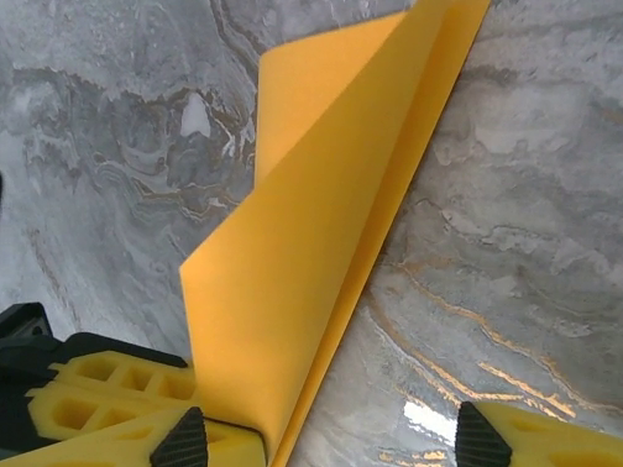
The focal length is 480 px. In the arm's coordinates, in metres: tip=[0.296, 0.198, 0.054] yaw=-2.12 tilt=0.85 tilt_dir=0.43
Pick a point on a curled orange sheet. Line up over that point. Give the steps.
Curled orange sheet: pixel (352, 96)
Going straight down, the gripper lands at: (444, 379)
Gap right in the picture ≈ -0.002 m
Gap up in the picture ≈ 0.067 m
Picture right, in the arm's axes = (cos(yaw), sin(yaw)) = (cos(-2.12), sin(-2.12)) = (-0.522, -0.853)
Picture up, in the arm's axes = (-sin(yaw), cos(yaw)) = (0.853, -0.522)
Move = gap right · picture right + gap up · picture up = -0.002 · (-0.522, -0.853) + 0.067 · (0.853, -0.522) = (0.058, -0.033) m
Goal = tip + move = (0.296, 0.198) + (0.058, -0.033) = (0.354, 0.165) m
Length of the move = √(0.058² + (-0.033)²) = 0.067 m
Already lined up (within 0.02 m)? 0.067 ≥ 0.02, so no
